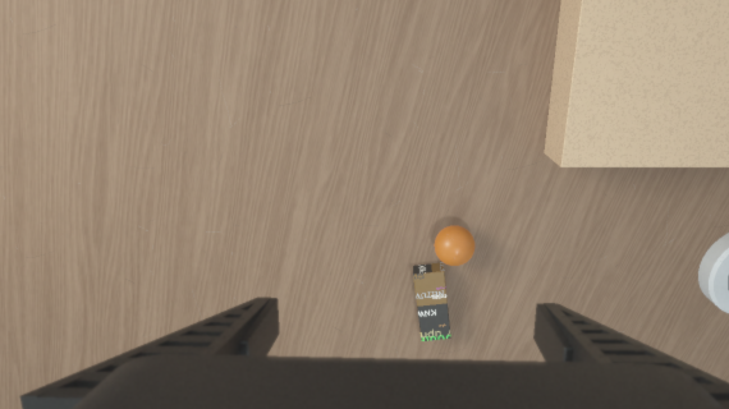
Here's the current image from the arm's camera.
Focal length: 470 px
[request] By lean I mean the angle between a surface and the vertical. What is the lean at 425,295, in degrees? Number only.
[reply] 90
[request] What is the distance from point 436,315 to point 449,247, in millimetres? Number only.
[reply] 82
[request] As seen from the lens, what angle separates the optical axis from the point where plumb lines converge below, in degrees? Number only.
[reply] 20
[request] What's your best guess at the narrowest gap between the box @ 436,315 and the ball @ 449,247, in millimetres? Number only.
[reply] 9
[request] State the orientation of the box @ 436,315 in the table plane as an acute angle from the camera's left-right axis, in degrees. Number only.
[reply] 82
